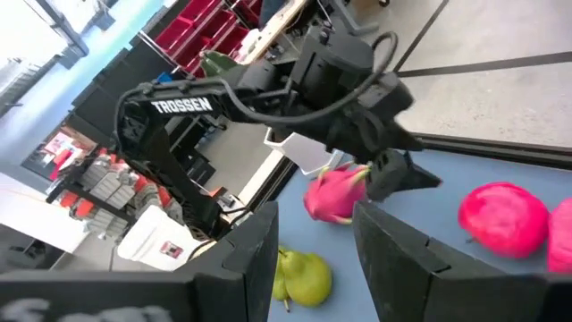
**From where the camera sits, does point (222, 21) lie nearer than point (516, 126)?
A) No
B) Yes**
A) No

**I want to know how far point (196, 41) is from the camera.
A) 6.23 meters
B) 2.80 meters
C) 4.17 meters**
C) 4.17 meters

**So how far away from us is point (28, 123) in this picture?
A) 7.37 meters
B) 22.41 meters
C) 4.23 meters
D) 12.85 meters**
C) 4.23 meters

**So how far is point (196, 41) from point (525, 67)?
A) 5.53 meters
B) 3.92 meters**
B) 3.92 meters

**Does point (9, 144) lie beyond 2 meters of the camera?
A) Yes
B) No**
A) Yes

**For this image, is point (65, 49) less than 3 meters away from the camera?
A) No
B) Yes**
A) No

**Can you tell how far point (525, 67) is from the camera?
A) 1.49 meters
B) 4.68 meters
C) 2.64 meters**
A) 1.49 meters

